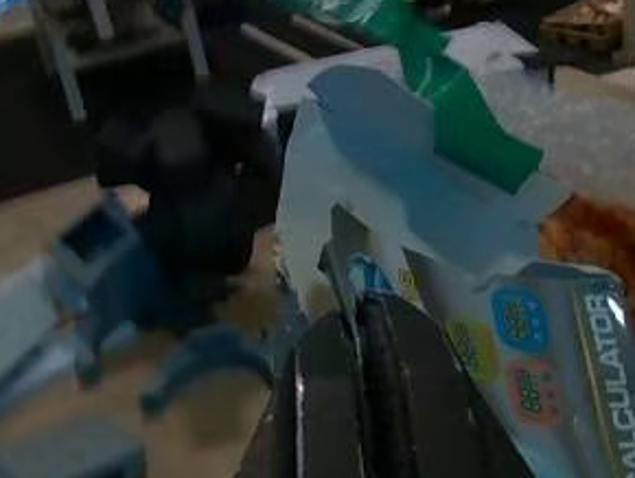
Prompt: Which is closer to where the photo was taken from, point x=174, y=112 or point x=414, y=86?
Response: Point x=414, y=86.

Prompt: Which is closer to where the photo was taken from, point x=607, y=112 or point x=587, y=272?
Response: Point x=587, y=272.

Prompt: Which is closer to where the photo was taken from, point x=305, y=437 or point x=226, y=226?
Response: Point x=305, y=437.

Prompt: Distance from camera to point x=182, y=272: does it exceed 30 cm? (Y/N)
Response: Y.

Prompt: How much distance lies between point x=587, y=272 and point x=414, y=86, point to point?
Response: 4.1 cm.

Prompt: How much distance lies between point x=182, y=272 and point x=174, y=112, point to point?
Response: 7.1 cm.

Prompt: What is the direct line distance between point x=607, y=112 and point x=226, y=226?
Response: 16.8 cm.

